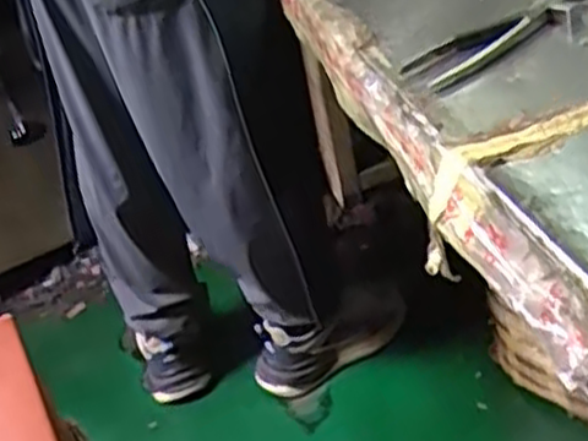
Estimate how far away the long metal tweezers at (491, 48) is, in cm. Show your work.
Edges: (402, 80), (585, 0)
True span across the view ≈ 17.5 cm
Apparent span = √((585 − 402)² + (80 − 0)²) = 200 px
Focal length ≈ 910 px
Depth = focal length × true span / apparent span = 910 × 17.5 / 200 = 79.6 cm
